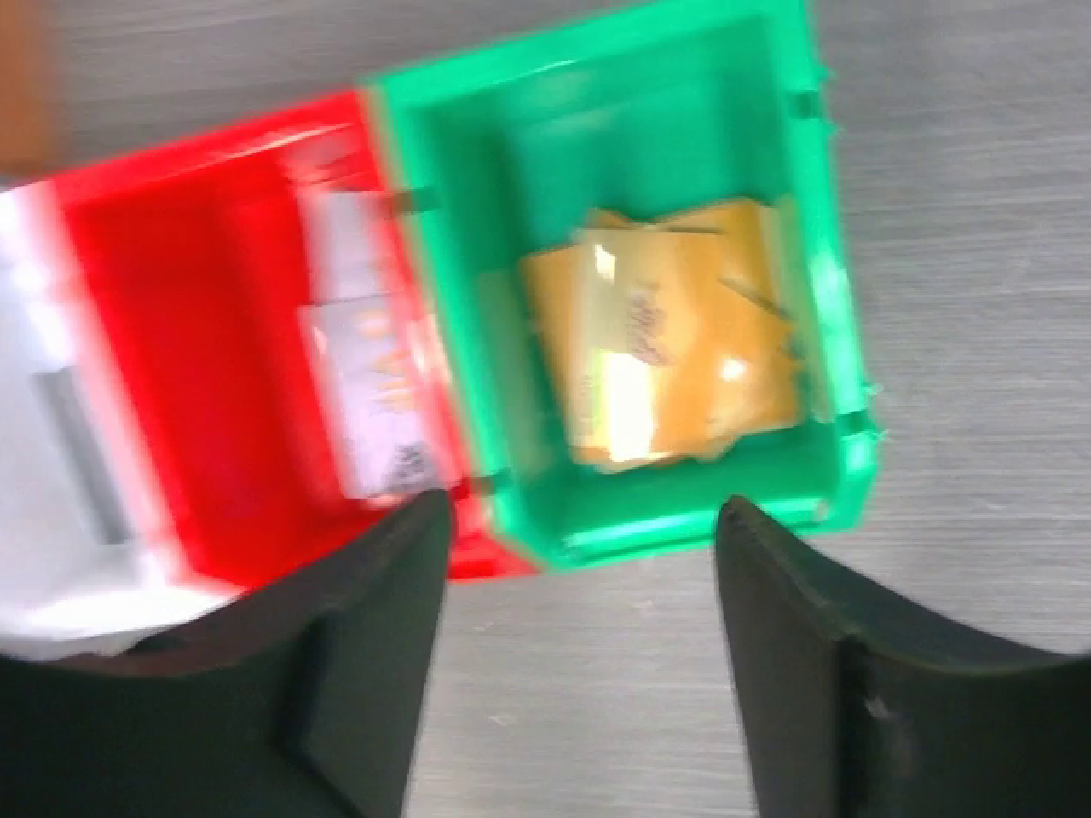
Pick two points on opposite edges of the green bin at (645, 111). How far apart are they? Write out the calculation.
Actual size ≈ 11.8 cm
Edge pixels: (445, 345), (840, 240)
Size in the image = √((840 - 445)² + (345 - 240)²) = 409 px
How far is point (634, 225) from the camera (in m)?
0.276
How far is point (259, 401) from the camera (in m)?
0.306
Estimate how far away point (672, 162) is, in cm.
27.4
